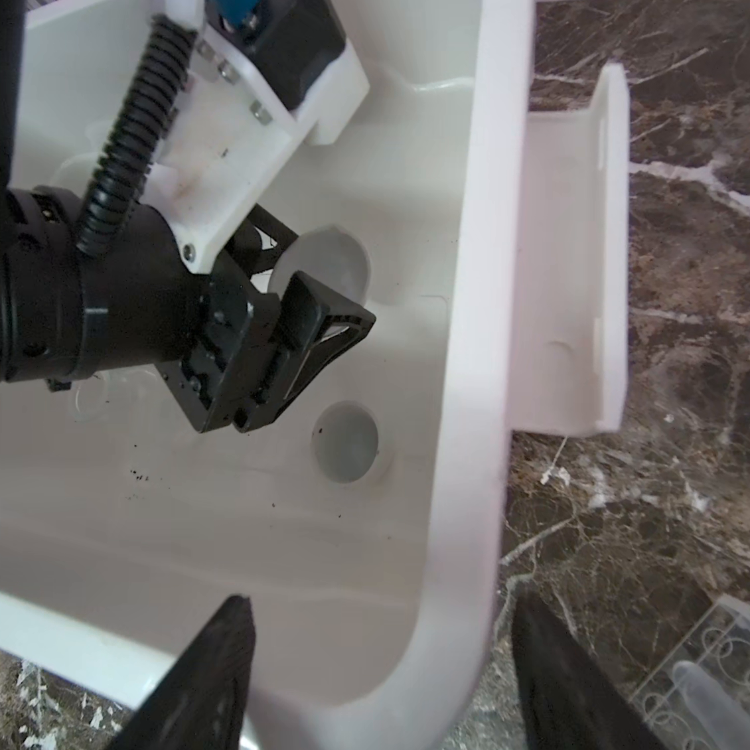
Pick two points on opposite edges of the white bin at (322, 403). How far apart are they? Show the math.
Physical span ≈ 20.0 cm
Edge pixels: (27, 659), (626, 141)
Span in pixels = √((626 − 27)² + (659 − 141)²) = 792 px
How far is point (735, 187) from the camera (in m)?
0.244
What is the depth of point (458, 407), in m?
0.092
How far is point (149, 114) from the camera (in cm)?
12.6
